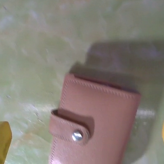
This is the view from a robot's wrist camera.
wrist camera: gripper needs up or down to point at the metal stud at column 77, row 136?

down

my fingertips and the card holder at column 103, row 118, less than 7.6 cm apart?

Yes.

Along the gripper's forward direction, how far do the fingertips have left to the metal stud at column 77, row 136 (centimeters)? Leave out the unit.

4.2

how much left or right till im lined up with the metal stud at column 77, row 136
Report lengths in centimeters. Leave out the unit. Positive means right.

-0.7

